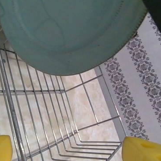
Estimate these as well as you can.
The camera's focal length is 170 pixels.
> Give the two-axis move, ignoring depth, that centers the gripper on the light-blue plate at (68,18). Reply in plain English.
Go 0 cm to the right and 5 cm up.
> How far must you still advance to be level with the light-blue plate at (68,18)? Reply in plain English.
Looks like 17 cm.
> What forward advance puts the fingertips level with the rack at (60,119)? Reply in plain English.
It's 28 cm.
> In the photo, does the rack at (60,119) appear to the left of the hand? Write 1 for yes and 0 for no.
1
